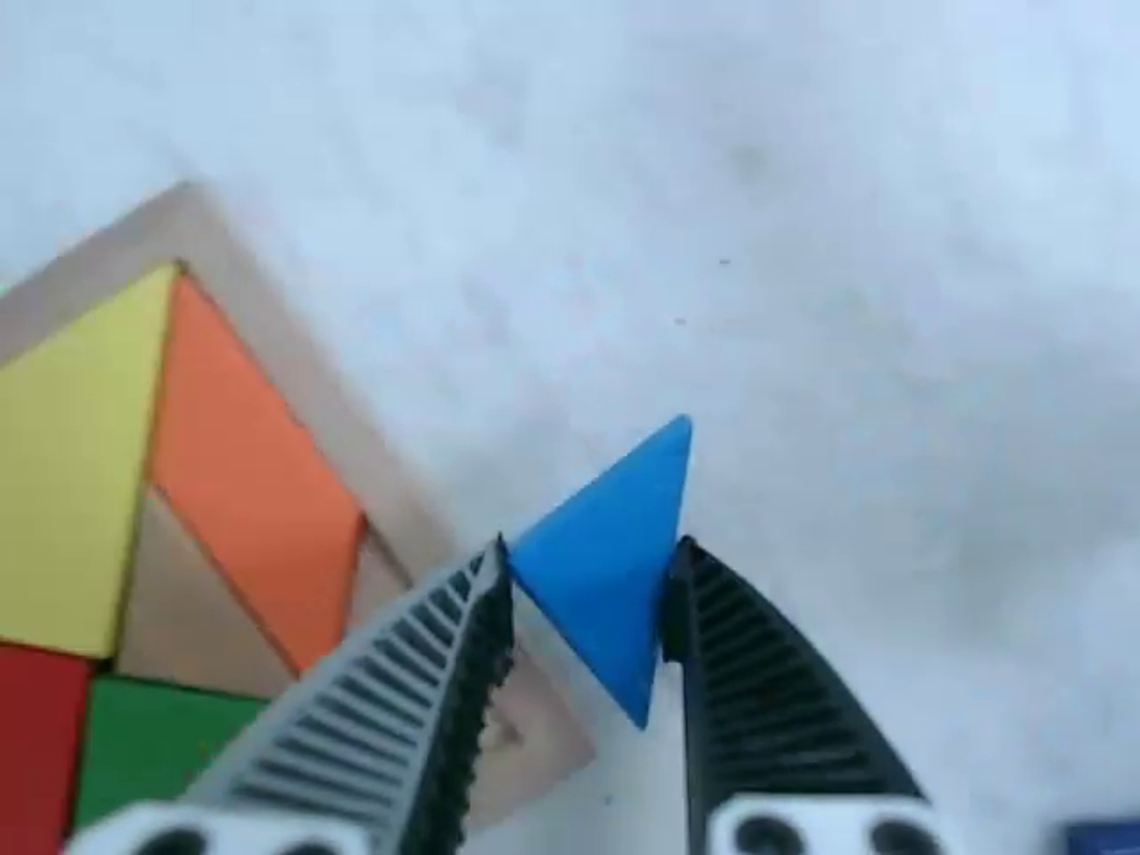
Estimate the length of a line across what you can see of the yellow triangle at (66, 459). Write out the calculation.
Physical span ≈ 5.6 cm
Opposite edges: (35, 645), (91, 311)
Span in pixels = √((91 − 35)² + (645 − 311)²) = 339 px
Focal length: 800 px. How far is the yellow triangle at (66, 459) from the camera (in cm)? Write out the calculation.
Distance = focal length × physical span / span in pixels = 800 × 5.6 / 339 = 13.2 cm
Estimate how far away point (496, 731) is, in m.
0.148
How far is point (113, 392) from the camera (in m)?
0.133
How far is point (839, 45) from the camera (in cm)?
14.8
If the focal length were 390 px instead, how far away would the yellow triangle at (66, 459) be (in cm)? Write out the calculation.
Distance = focal length × physical span / span in pixels = 390 × 5.6 / 339 = 6.4 cm
